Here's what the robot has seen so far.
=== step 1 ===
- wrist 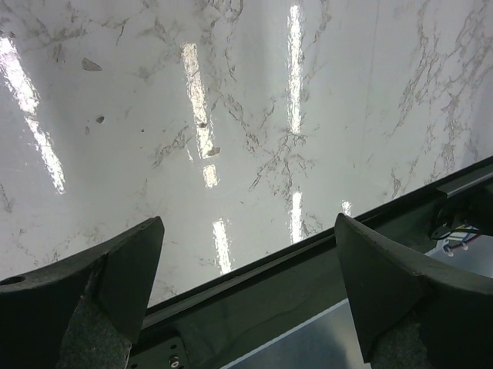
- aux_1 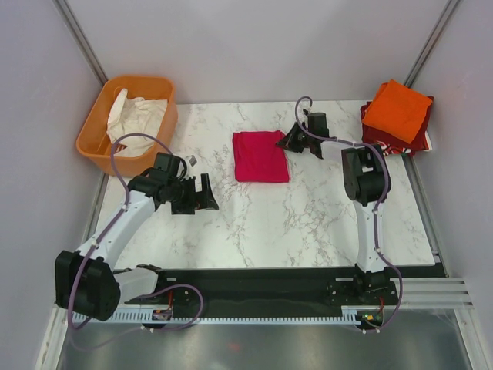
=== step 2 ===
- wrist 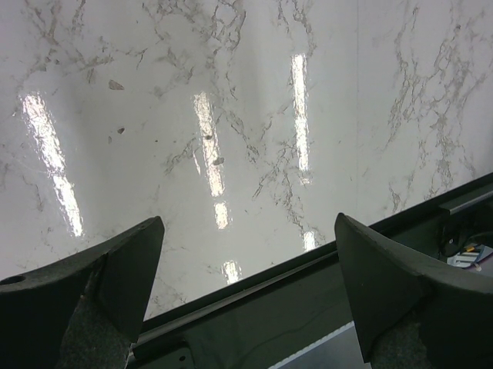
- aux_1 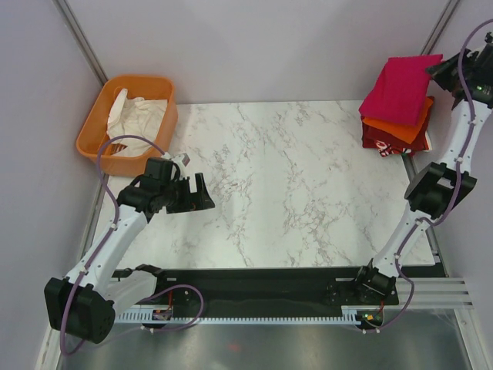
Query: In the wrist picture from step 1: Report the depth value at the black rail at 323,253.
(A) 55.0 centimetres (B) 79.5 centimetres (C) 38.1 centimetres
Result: C
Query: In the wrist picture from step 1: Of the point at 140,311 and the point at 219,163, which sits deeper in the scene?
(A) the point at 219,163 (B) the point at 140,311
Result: A
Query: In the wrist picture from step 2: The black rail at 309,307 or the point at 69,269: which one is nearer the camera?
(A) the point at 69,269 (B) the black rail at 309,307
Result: A
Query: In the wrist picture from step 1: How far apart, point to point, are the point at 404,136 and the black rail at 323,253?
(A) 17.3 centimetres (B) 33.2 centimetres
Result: A
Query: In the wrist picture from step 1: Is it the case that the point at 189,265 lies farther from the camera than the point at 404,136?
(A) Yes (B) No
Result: B
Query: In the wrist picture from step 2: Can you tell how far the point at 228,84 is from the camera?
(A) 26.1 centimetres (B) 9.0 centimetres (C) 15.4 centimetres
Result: A
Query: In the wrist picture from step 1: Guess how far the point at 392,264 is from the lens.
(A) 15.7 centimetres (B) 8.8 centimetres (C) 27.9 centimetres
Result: B
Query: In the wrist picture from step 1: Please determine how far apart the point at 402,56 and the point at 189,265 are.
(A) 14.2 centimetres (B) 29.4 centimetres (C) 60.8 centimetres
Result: B
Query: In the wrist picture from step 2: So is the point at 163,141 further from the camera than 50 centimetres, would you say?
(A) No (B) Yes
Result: A
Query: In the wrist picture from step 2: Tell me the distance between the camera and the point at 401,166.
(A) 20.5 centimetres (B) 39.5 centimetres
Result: B
